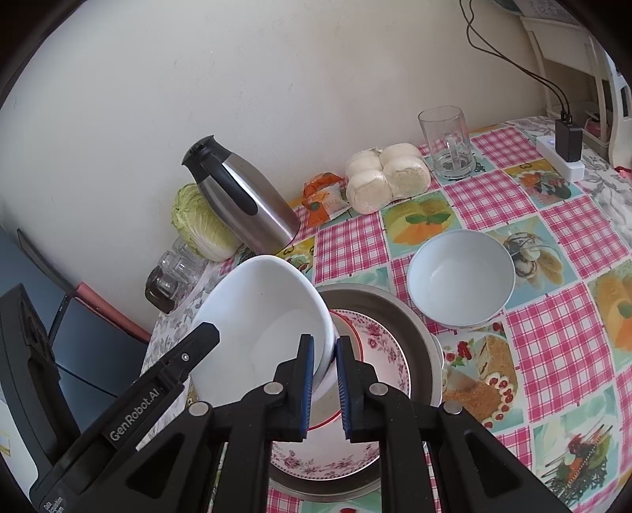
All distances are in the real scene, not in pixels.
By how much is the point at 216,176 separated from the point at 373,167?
0.260m

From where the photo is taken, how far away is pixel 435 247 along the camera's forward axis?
252mm

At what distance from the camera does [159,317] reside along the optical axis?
68.9cm

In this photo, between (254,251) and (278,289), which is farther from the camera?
(254,251)

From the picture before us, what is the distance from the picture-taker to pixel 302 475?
0.167 metres

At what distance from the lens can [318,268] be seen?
0.405 metres

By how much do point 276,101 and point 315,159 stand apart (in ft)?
0.587

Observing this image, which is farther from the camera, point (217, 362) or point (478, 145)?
point (478, 145)

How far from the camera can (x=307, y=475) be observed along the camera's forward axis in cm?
16.7

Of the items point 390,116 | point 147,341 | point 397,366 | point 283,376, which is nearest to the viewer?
point 283,376

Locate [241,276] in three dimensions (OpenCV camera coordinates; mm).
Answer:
(-58, -1, 172)

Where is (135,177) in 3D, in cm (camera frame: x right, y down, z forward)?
(-58.1, -31.6, 54.7)

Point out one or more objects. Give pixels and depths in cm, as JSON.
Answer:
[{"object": "floral plate", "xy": [379, 355], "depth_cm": 23.3}, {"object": "metal pan", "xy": [411, 316], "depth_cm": 21.8}]

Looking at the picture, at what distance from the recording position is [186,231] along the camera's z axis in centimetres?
48.7

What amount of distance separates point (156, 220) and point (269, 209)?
52.3 cm

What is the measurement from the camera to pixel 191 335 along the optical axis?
143mm

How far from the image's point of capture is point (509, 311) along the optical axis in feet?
0.677

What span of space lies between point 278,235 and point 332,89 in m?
0.351
